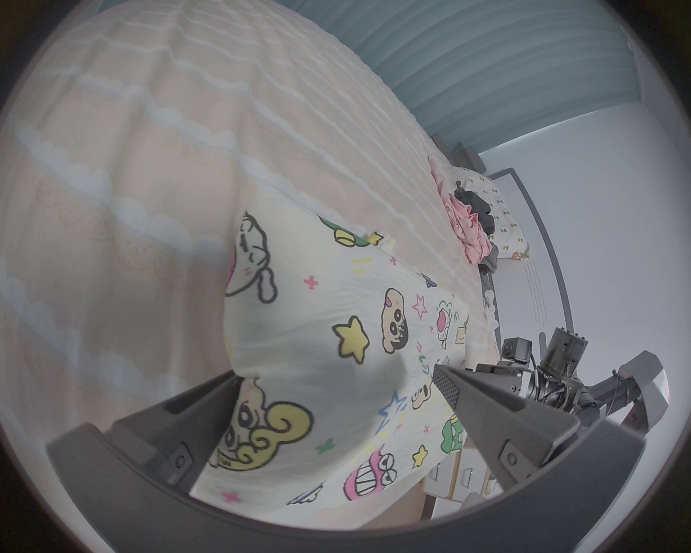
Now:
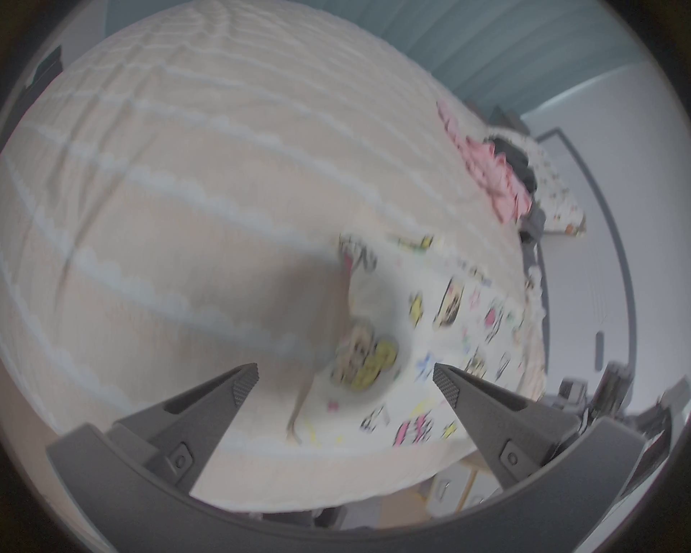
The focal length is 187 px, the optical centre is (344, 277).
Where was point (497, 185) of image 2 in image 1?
[471, 240]
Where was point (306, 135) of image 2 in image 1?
[403, 244]
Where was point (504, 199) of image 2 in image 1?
[474, 248]
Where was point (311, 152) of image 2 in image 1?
[408, 261]
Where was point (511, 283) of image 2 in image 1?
[477, 310]
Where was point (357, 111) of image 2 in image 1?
[411, 203]
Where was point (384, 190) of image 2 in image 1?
[433, 278]
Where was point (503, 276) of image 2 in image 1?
[473, 307]
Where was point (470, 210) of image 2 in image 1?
[458, 267]
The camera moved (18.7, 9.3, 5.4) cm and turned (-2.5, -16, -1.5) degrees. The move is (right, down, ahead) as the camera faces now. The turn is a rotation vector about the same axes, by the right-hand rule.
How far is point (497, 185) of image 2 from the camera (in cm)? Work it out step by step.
In image 1: (471, 240)
Lens distortion: too large to triangulate
Depth by eye: about 35.6 cm
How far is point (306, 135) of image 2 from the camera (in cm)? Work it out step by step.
In image 1: (403, 244)
Lens distortion: too large to triangulate
Depth by eye: about 16.2 cm
